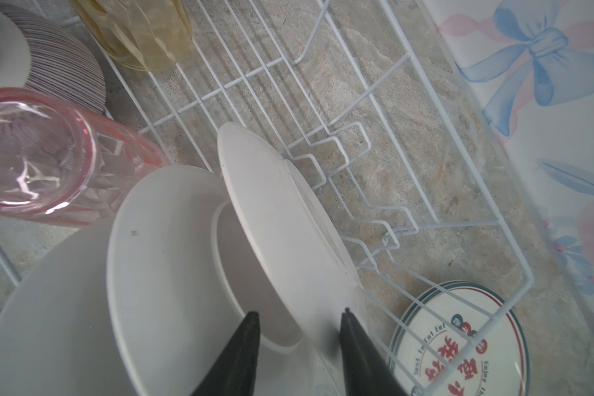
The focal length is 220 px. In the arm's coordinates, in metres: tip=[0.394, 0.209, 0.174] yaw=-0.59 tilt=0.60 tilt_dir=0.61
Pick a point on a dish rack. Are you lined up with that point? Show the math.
Dish rack: at (322, 135)
Where the gripper would land, going straight down: (297, 325)
Error right in the image ≈ 0.069 m
Error up in the image ≈ 0.138 m
Image right, in the arm's axes = (cos(yaw), sin(yaw)) = (cos(-0.59), sin(-0.59)) = (0.831, -0.556)
Image up, in the arm's axes = (-sin(yaw), cos(yaw)) = (0.556, 0.831)
Move = error right × image right + error up × image up = 0.069 × (0.831, -0.556) + 0.138 × (0.556, 0.831) = (0.134, 0.076) m
Goal = tip + move = (0.394, 0.209) + (0.134, 0.076) = (0.528, 0.285) m
Length of the move = √(0.134² + 0.076²) = 0.154 m
Lined up (within 0.02 m)? 0.154 ≥ 0.02, so no
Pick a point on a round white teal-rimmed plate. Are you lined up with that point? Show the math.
Round white teal-rimmed plate: at (493, 373)
Where the gripper would land, going straight down: (297, 325)
Error right in the image ≈ 0.303 m
Error up in the image ≈ -0.146 m
Image right, in the arm's axes = (cos(yaw), sin(yaw)) = (cos(-0.59), sin(-0.59)) = (0.831, -0.556)
Image up, in the arm's axes = (-sin(yaw), cos(yaw)) = (0.556, 0.831)
Move = error right × image right + error up × image up = 0.303 × (0.831, -0.556) + (-0.146) × (0.556, 0.831) = (0.171, -0.290) m
Goal = tip + move = (0.394, 0.209) + (0.171, -0.290) = (0.565, -0.081) m
Length of the move = √(0.171² + (-0.290)²) = 0.337 m
Lined up (within 0.02 m)? 0.337 ≥ 0.02, so no
